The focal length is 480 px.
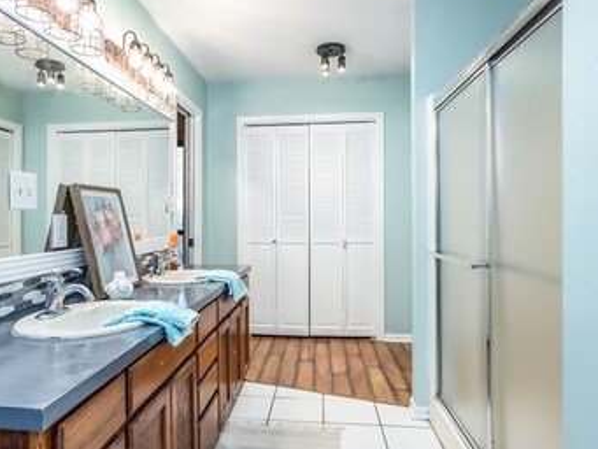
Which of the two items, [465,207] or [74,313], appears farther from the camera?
[465,207]

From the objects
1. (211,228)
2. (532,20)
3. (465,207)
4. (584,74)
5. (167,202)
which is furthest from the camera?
(211,228)

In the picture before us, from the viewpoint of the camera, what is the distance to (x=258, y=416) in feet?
8.51

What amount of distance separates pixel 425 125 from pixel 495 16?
70cm

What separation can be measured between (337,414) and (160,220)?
62.6 inches

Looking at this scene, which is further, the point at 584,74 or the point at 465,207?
the point at 465,207

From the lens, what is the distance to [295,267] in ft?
14.9

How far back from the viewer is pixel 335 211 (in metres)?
4.55

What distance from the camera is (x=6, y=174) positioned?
1550mm

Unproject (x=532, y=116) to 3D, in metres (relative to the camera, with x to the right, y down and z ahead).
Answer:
(0.68, -0.31, 1.50)

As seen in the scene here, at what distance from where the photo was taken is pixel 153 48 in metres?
3.06

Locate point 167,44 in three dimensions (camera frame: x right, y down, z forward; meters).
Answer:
(-0.93, -1.23, 3.37)

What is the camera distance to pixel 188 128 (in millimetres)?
4147

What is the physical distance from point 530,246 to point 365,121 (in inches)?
127

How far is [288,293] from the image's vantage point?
4540 millimetres

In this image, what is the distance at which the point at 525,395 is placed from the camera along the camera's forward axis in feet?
4.97

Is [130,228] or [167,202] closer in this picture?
[130,228]

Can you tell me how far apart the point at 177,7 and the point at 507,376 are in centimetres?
267

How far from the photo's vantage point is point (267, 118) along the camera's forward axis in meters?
4.55

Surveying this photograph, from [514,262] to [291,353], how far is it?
266 cm

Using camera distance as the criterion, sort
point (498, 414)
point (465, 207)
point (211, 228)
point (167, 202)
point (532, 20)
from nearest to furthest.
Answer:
point (532, 20) < point (498, 414) < point (465, 207) < point (167, 202) < point (211, 228)

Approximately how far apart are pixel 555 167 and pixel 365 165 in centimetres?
322

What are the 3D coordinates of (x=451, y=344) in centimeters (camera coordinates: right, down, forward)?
(76, 62, 244)
